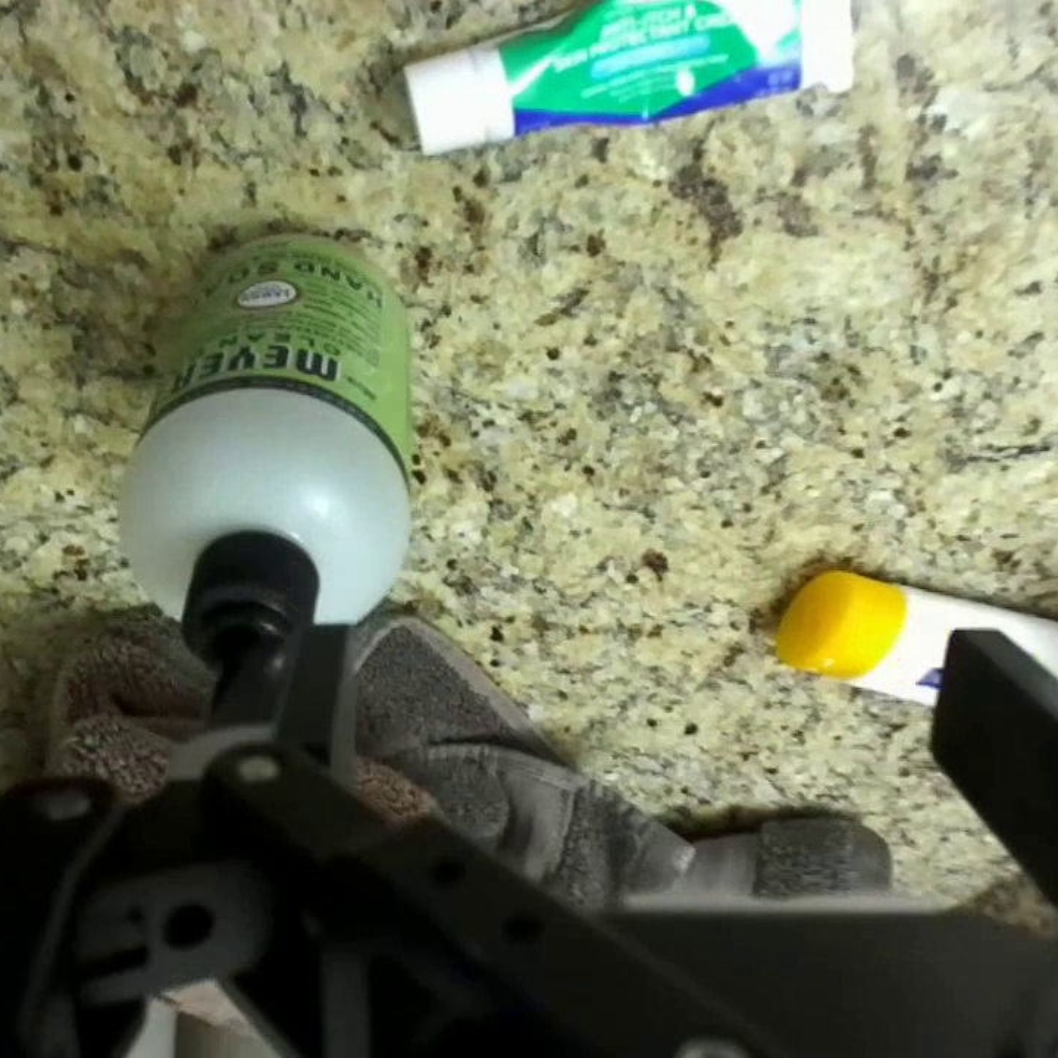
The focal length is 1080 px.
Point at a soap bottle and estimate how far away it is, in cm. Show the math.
Location: (271, 453)
Endpoints: (148, 421), (411, 434)
Size in pixels = √((411 − 148)² + (434 − 421)²) = 263 px
Real size ≈ 6.1 cm
Distance from the camera = focal length × real size / size in pixels = 1080 × 6.1 / 263 = 25.0 cm
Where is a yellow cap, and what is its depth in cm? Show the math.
Location: (839, 626)
Endpoints: (825, 674), (856, 575)
Size in pixels = √((856 − 825)² + (674 − 575)²) = 104 px
Real size ≈ 3.8 cm
Distance from the camera = focal length × real size / size in pixels = 1080 × 3.8 / 104 = 39.5 cm
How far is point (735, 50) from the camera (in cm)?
28.2
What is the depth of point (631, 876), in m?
0.412
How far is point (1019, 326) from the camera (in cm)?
34.4
